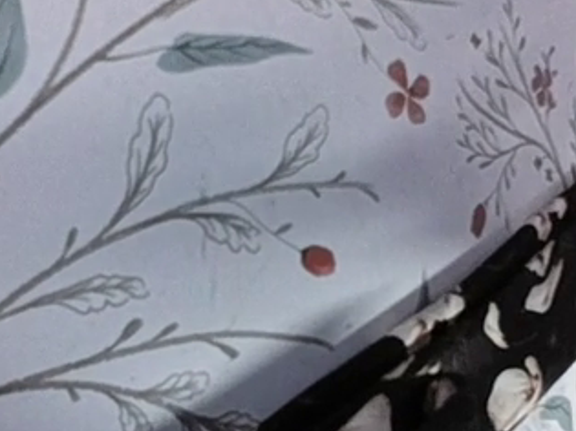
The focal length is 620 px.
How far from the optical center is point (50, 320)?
0.271 feet

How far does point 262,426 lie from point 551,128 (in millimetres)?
116

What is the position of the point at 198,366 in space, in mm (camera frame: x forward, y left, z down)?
(97, 14, 24)

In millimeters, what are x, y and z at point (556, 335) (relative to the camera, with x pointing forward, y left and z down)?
(143, -67, 29)

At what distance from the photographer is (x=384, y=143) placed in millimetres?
123

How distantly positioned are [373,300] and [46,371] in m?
0.064

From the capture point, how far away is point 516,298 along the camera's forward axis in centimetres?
13.6

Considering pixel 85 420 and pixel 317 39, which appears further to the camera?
pixel 317 39

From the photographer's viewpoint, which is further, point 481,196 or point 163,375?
point 481,196

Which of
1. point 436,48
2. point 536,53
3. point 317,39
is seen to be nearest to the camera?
point 317,39

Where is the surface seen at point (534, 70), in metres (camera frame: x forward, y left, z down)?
(0.159, -0.067, -0.041)

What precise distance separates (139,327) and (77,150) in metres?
0.028

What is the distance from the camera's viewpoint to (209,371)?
98 mm

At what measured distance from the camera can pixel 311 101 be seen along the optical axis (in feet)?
0.367

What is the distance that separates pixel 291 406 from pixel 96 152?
0.055 metres

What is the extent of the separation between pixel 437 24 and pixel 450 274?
0.057 meters

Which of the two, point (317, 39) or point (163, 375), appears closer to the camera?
point (163, 375)

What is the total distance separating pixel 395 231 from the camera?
12.4 cm

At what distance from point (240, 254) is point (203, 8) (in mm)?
41

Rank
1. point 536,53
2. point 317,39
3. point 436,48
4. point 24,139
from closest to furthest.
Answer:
point 24,139
point 317,39
point 436,48
point 536,53

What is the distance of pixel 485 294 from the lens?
0.132m

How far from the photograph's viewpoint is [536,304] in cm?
14.0

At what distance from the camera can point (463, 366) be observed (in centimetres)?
12.2
